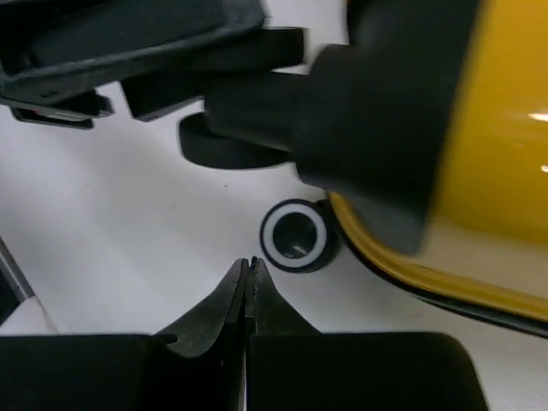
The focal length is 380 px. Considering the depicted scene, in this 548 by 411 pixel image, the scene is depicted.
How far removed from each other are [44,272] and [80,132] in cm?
16.0

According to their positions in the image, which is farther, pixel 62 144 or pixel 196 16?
pixel 62 144

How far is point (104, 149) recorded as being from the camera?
1.345 ft

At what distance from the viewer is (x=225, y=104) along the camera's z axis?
0.453 ft

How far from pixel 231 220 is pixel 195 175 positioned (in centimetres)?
6.2

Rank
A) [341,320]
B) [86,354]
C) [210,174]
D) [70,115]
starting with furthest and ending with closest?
[210,174] > [341,320] > [70,115] > [86,354]

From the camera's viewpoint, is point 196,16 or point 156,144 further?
point 156,144

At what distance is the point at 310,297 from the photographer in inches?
11.88

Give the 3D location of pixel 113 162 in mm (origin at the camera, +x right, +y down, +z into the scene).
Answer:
(-171, -45, 401)

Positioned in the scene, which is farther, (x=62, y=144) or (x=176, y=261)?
(x=62, y=144)

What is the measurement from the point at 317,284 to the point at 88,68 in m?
0.23

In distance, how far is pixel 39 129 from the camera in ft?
1.47

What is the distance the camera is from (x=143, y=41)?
0.12 metres

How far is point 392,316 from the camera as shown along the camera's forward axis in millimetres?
281

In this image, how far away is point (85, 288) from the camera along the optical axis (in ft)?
1.18

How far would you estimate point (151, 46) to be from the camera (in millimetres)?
119

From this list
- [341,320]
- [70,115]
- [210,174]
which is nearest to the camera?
[70,115]

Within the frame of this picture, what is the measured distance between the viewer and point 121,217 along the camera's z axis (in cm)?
37.5

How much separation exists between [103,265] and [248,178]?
166mm

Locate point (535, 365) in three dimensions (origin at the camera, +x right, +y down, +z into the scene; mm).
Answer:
(173, 106, 249)

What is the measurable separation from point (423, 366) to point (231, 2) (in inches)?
4.70

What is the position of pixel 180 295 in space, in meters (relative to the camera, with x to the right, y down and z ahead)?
(-0.083, 0.080, 0.331)
